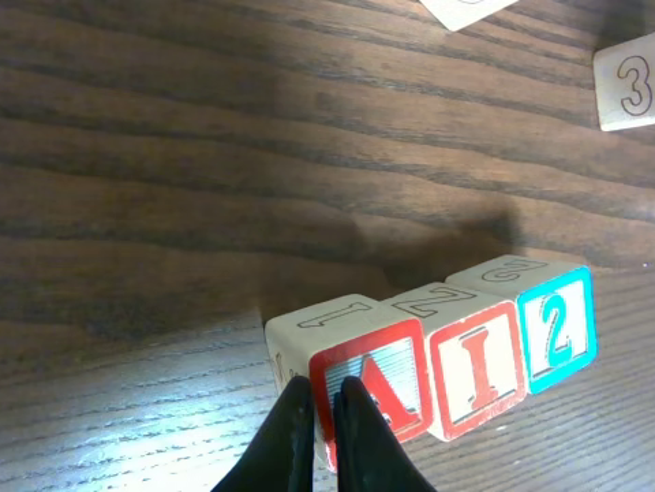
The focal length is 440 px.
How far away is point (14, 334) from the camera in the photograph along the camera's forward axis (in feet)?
0.31

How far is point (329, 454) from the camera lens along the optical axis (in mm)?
94

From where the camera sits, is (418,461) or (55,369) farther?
(418,461)

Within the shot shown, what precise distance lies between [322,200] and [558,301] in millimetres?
71

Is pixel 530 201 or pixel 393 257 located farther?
pixel 530 201

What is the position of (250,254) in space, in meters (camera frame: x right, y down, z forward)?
(-0.020, 0.002, 0.115)

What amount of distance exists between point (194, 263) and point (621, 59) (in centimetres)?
16.0

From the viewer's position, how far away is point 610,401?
0.19 m

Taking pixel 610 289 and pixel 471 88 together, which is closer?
pixel 471 88

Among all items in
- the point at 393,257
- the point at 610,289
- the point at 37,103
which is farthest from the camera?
the point at 610,289

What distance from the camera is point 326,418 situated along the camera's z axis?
9.3 centimetres

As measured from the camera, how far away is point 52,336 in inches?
3.80

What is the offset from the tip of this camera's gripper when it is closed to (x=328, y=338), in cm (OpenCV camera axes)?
(0.2, -1.4, 0.2)

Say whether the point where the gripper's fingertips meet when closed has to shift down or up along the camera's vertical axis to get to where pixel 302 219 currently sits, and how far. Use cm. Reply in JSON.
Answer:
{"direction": "up", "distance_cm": 4.1}

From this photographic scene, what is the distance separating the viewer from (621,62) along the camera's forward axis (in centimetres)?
15.6

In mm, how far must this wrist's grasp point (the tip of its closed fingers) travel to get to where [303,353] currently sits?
12

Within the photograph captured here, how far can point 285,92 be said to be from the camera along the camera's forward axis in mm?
115

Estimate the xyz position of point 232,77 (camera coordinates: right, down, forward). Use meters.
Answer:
(-0.023, -0.042, 0.109)

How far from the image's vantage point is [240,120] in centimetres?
11.1

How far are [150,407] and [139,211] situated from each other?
4.8 cm

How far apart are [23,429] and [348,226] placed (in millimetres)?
91

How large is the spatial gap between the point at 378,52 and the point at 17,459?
13.5cm

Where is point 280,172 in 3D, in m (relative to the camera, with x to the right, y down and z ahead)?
(-0.012, -0.019, 0.116)

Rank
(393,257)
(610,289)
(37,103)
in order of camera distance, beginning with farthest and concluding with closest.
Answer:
(610,289)
(393,257)
(37,103)

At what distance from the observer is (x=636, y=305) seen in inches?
7.49

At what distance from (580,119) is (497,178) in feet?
0.15

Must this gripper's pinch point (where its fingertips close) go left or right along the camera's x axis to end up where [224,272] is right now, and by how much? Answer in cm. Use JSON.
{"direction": "left", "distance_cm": 2.4}
